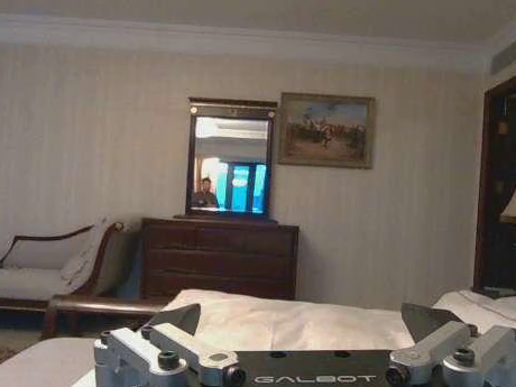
Question: I'm curious how wide the framed painting is. In feet, please.
Answer: 2.6

